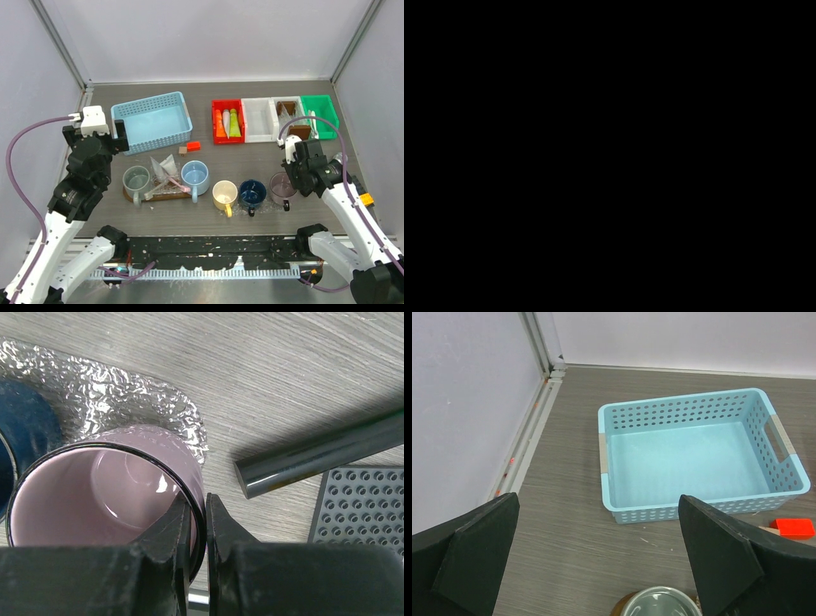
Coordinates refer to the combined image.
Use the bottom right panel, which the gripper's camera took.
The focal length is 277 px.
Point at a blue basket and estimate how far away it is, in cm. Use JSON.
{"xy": [696, 453], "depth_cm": 52.3}
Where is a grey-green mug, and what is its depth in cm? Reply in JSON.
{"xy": [658, 604], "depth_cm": 33.7}
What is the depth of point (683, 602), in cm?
31.2
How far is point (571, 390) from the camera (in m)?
0.658
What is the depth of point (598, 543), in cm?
46.0
